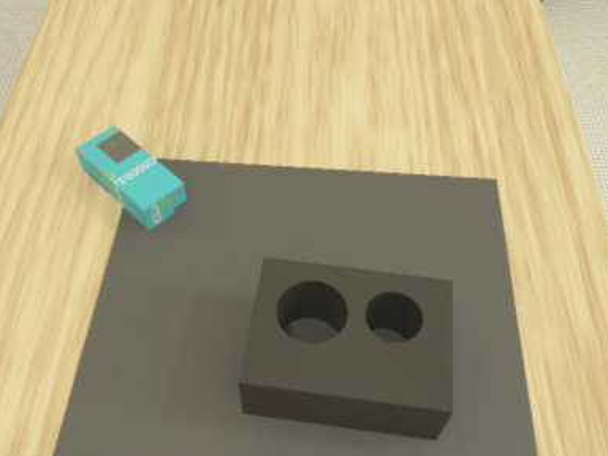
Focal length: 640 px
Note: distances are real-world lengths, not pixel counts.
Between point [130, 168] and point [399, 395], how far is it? 270 millimetres
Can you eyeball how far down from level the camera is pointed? 53°
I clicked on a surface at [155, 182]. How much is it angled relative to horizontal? 0°
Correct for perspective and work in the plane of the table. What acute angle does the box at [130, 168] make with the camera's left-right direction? 44°
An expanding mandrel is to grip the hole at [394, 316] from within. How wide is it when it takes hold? 36 millimetres
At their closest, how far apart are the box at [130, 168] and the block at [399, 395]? 105 millimetres
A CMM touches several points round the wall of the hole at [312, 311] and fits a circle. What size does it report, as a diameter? 45 millimetres
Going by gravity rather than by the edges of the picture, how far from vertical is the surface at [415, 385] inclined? 90°
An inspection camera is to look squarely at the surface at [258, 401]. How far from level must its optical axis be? 0°
